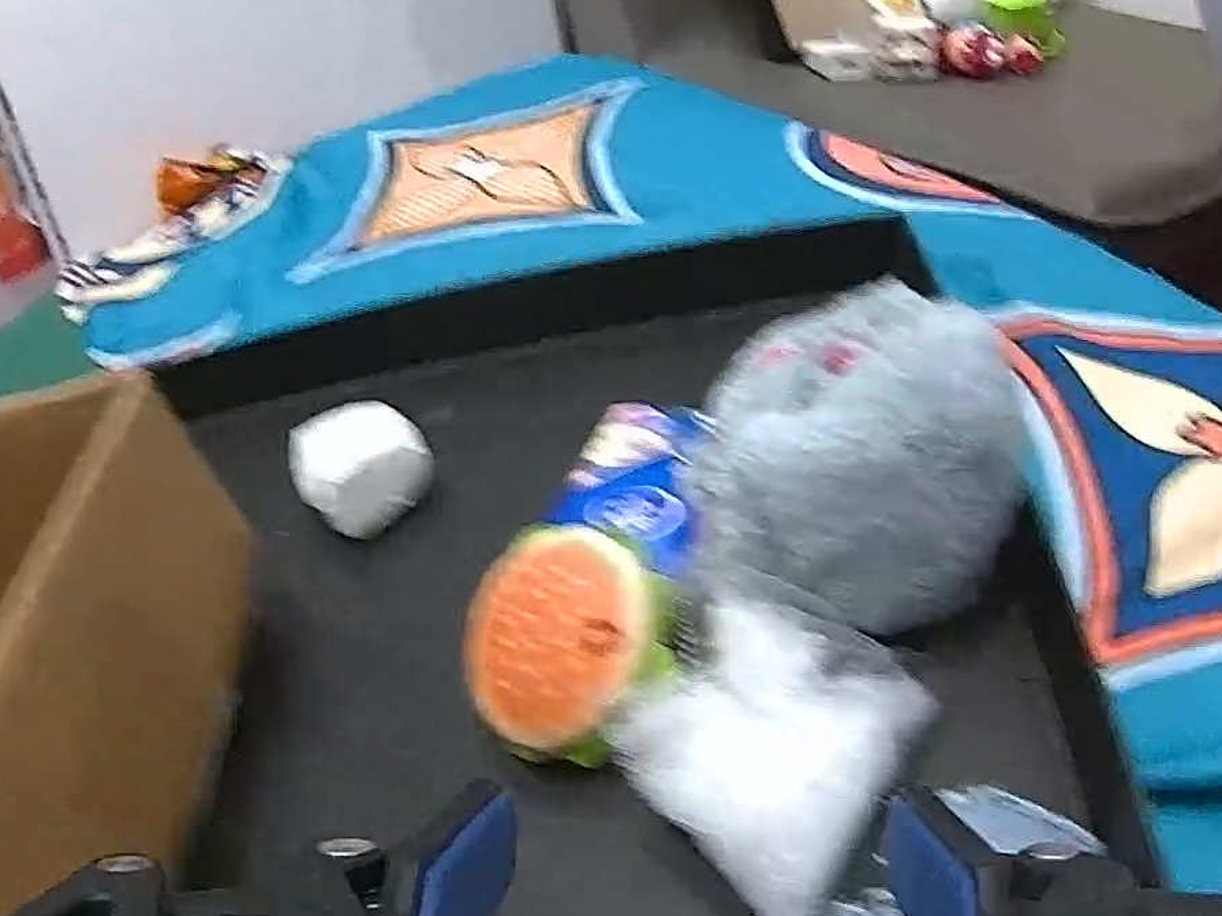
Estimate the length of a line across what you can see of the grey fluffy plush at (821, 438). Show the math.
Physical size ≈ 8.4 cm
Edge pixels: (708, 405), (1023, 498)
Apparent size = √((1023 − 708)² + (498 − 405)²) = 328 px
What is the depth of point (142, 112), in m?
1.239
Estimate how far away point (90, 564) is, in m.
0.221
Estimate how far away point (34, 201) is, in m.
1.443
